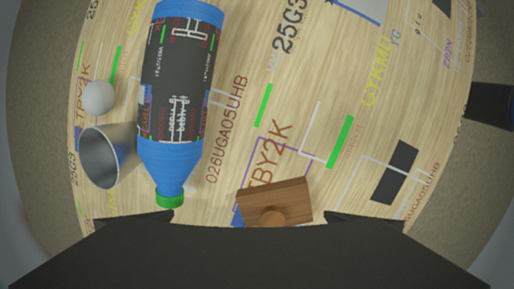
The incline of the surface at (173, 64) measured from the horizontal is 21°.
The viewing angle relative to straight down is 16°.
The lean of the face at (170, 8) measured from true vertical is 89°.
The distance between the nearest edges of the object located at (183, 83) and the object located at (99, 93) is 6 cm.
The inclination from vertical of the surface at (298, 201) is 90°.
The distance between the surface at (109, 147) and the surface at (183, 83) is 14 cm.
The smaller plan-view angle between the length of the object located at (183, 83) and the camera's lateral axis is 80°.
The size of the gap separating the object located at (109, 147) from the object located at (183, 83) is 1 cm.
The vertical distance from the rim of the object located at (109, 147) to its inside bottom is 6 cm.
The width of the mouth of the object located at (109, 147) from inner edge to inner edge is 6 cm.
